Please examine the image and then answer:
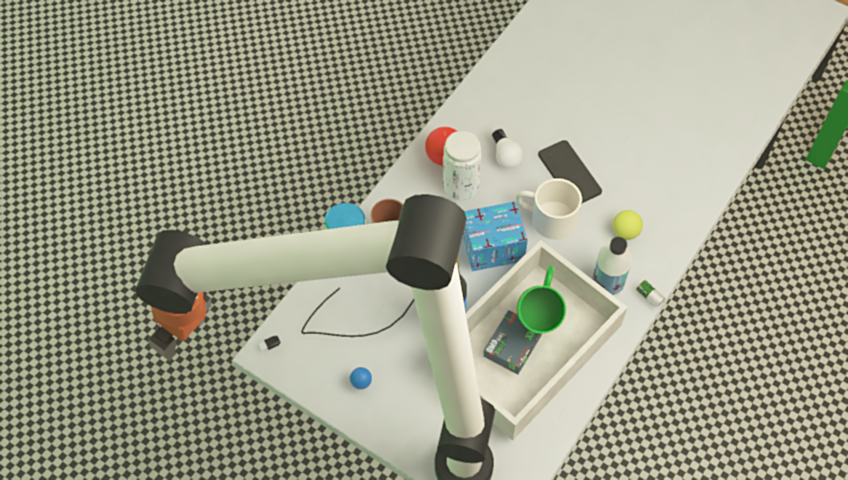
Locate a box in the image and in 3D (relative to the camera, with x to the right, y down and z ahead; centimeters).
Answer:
[511, 343], at (15.5, 18.3, 203.6)

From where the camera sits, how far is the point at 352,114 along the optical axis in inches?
133.47

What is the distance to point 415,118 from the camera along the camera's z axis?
338.1 centimetres

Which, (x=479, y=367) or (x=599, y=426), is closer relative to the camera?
(x=479, y=367)

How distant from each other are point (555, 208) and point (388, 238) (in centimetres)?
95.0

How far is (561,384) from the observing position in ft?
6.573

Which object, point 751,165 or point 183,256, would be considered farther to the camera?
point 751,165

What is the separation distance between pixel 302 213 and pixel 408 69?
0.585 m

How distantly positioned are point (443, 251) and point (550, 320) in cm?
80.2

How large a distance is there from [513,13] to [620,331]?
172.8cm

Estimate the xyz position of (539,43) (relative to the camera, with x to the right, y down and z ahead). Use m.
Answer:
(0.243, -0.413, 2.418)

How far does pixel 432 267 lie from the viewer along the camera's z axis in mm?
1277

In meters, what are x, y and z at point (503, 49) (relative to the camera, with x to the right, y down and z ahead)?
(0.166, -0.399, 2.411)

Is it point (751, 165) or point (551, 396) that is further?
point (751, 165)

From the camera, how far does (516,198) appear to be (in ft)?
7.136

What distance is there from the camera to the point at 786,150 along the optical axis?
3.314 metres

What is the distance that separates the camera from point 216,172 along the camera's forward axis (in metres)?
3.293

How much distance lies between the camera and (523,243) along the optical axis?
6.878 ft
